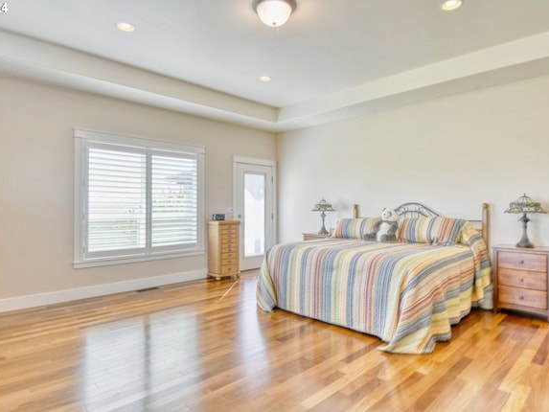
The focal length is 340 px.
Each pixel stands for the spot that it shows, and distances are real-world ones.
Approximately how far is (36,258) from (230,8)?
3454 mm

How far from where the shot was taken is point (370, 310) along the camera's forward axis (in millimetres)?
2983

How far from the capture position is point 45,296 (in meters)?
3.95

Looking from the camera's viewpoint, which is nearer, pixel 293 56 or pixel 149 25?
pixel 149 25

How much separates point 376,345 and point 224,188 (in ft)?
12.2

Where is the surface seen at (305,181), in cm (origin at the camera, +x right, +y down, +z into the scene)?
(55, -44, 615)

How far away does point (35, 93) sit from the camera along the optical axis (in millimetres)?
3889

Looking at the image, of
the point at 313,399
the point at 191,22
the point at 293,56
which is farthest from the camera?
the point at 293,56

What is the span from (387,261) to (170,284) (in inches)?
131

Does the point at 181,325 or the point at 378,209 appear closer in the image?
the point at 181,325

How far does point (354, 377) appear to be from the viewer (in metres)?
2.26

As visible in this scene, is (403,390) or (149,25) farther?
(149,25)

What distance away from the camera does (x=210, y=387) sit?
2.13 m

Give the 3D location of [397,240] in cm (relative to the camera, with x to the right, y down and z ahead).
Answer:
(153, 42, 426)

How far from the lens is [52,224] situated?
401 centimetres

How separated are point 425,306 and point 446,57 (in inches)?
107

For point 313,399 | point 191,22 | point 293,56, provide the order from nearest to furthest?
1. point 313,399
2. point 191,22
3. point 293,56

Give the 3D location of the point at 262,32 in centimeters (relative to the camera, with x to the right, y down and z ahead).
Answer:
(-12, -164, 320)

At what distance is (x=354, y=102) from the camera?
468cm

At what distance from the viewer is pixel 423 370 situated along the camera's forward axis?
7.72 feet

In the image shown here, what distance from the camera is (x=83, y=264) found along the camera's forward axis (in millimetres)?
4235

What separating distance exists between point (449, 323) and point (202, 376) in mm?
2193

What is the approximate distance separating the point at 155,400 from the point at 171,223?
3.34 metres
